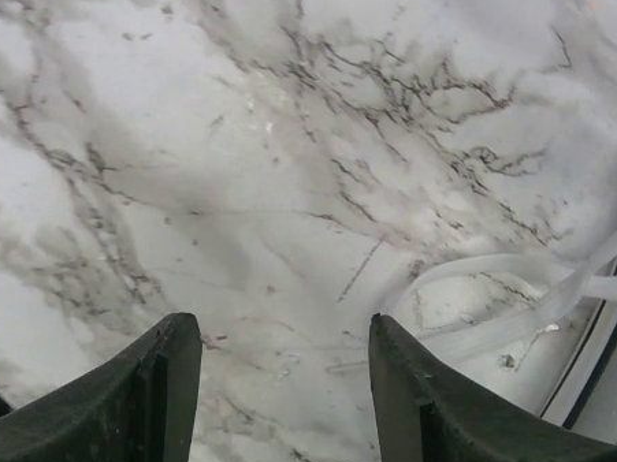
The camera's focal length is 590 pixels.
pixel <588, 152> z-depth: 0.228 m.
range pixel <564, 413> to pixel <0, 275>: 0.227 m.
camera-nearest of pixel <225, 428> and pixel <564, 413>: Pixel <564, 413>.
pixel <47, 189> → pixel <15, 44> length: 0.066 m.
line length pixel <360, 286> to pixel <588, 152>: 0.101 m.
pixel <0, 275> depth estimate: 0.249 m.
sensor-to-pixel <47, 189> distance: 0.250 m.
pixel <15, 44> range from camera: 0.258 m.
